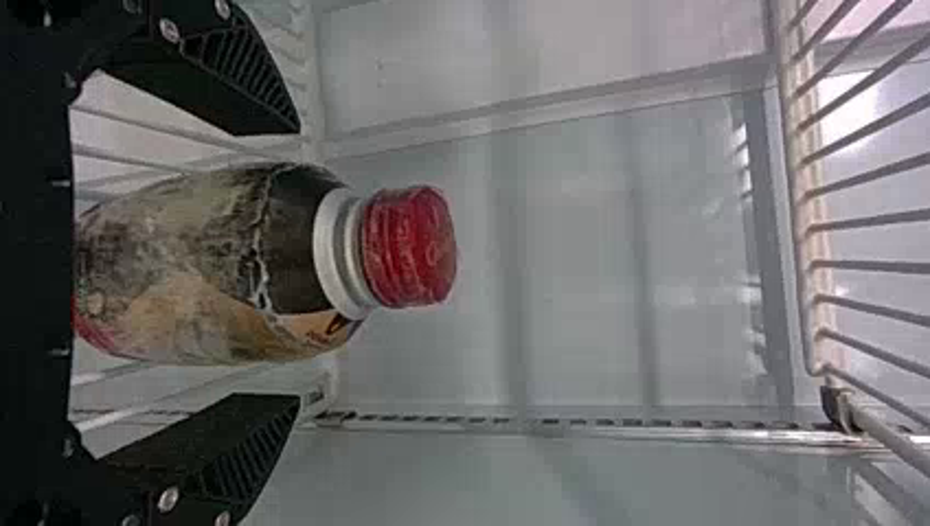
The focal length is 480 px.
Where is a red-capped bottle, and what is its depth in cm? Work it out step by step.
Position in the image: (207, 264)
Edge pixels: (266, 163), (266, 360)
Apparent size = 360 − 163 = 197 px
Real size ≈ 6.3 cm
Depth = focal length × real size / apparent size = 480 × 6.3 / 197 = 15.4 cm
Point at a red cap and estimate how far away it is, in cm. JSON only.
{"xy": [406, 248], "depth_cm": 13.4}
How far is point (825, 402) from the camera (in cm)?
22.3
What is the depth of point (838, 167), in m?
0.24
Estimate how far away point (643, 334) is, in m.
0.28
